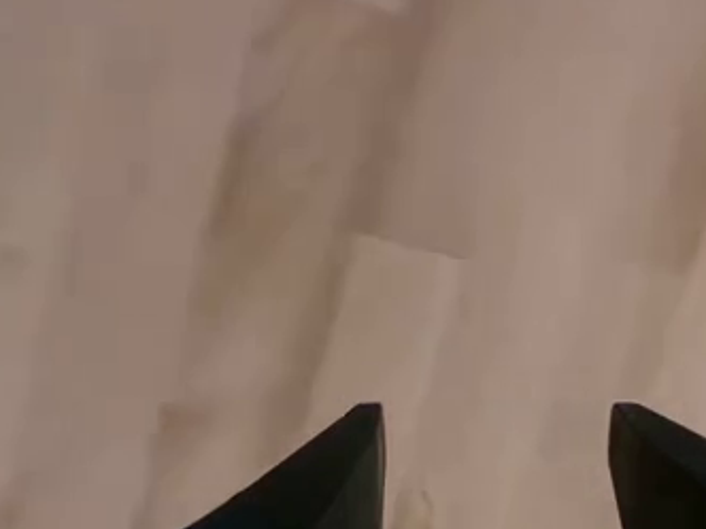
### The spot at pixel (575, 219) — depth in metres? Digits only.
0.261

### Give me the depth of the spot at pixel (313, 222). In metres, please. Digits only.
0.254

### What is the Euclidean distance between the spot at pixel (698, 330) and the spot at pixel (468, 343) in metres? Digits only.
0.099

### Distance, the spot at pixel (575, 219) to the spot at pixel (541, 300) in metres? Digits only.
0.034

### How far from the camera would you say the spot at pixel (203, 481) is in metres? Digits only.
0.258

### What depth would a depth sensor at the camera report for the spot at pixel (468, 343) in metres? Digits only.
0.262

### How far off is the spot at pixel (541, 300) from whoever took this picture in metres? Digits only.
0.262

